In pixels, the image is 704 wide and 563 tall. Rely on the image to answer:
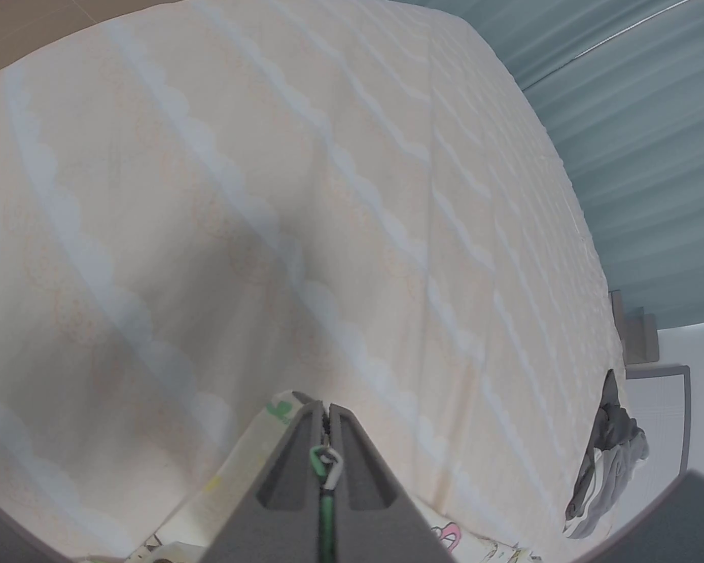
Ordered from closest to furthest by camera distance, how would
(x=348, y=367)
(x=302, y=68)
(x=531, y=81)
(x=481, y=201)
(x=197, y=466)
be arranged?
1. (x=197, y=466)
2. (x=348, y=367)
3. (x=302, y=68)
4. (x=481, y=201)
5. (x=531, y=81)

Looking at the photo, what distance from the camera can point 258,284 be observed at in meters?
0.120

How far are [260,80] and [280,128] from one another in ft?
0.145

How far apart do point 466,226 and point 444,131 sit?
0.376 feet

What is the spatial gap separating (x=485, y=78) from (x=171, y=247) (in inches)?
26.29

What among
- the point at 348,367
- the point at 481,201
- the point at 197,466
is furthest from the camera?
the point at 481,201

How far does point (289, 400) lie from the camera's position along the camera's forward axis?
0.372 feet

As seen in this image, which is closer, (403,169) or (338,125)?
(338,125)

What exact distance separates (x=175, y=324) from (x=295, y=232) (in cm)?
7.5

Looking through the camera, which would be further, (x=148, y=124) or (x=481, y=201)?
(x=481, y=201)

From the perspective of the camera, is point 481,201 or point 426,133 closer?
point 426,133

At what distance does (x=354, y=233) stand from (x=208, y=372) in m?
0.109

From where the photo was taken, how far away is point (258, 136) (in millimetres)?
133

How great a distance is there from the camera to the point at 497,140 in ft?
1.169

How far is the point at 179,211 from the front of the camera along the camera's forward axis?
0.104 meters

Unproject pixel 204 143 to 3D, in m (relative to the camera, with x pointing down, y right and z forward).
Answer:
(-0.073, -0.077, 0.115)

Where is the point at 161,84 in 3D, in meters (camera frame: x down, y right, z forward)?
(-0.114, -0.107, 0.103)

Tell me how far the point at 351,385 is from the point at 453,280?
119mm

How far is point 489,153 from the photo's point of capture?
31.7 centimetres

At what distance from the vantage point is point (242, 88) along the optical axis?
5.23 inches

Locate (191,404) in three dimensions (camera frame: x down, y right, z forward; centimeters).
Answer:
(5.3, -6.6, 9.3)

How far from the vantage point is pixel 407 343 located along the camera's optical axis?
164mm

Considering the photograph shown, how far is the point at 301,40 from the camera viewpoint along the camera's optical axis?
17.1cm
